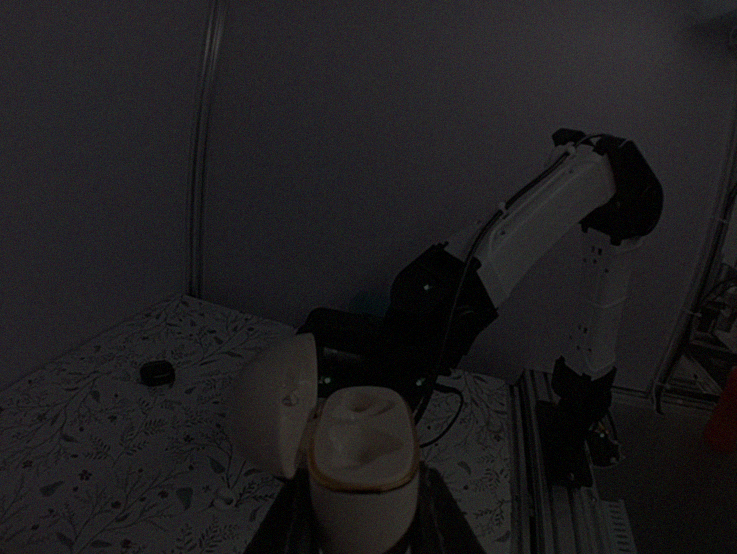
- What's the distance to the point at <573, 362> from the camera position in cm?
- 49cm
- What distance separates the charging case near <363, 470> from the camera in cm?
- 7cm
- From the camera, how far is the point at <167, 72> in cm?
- 64cm
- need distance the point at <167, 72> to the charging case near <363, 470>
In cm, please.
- 80cm
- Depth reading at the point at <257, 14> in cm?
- 69cm
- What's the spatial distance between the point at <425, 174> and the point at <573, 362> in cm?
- 40cm
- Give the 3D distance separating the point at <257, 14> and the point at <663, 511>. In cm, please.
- 109cm
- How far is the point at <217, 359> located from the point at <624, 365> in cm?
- 76cm
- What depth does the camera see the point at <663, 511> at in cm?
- 41cm
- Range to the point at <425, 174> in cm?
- 71cm
